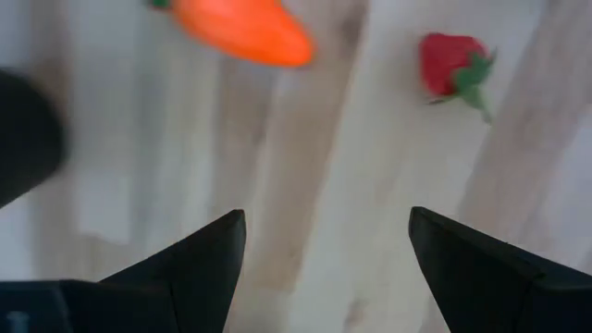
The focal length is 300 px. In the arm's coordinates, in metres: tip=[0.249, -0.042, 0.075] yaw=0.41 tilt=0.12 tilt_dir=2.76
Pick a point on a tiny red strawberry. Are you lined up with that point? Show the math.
Tiny red strawberry: at (455, 58)
Spot straight below the gripper: (326, 163)
Offset right in the image ≈ 0.061 m
Offset up in the image ≈ 0.061 m
Image right, in the arm's axes = (cos(yaw), sin(yaw)) = (cos(0.41), sin(0.41)) = (0.917, 0.399)
Image up, in the arm's axes = (-sin(yaw), cos(yaw)) = (-0.399, 0.917)
Move = offset right × image right + offset up × image up = 0.061 × (0.917, 0.399) + 0.061 × (-0.399, 0.917) = (0.032, 0.080) m
Target = tip + move = (0.249, -0.042) + (0.032, 0.080) = (0.281, 0.038) m
Length of the move = √(0.032² + 0.080²) = 0.086 m
Lined up (within 0.02 m)? 0.086 ≥ 0.02, so no
